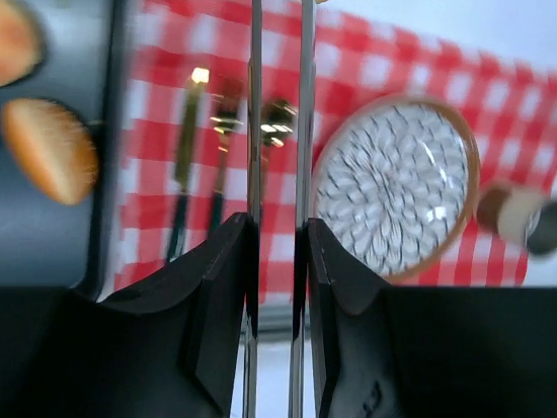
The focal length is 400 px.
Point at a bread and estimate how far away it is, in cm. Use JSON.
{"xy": [51, 145], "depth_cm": 27.1}
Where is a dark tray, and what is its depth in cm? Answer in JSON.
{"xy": [27, 240], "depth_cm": 32.8}
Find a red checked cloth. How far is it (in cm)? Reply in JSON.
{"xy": [521, 111], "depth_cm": 47.4}
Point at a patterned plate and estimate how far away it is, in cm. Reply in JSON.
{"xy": [397, 172], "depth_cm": 43.1}
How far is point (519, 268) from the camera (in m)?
0.56
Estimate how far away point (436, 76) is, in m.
0.41
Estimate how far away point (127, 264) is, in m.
0.35
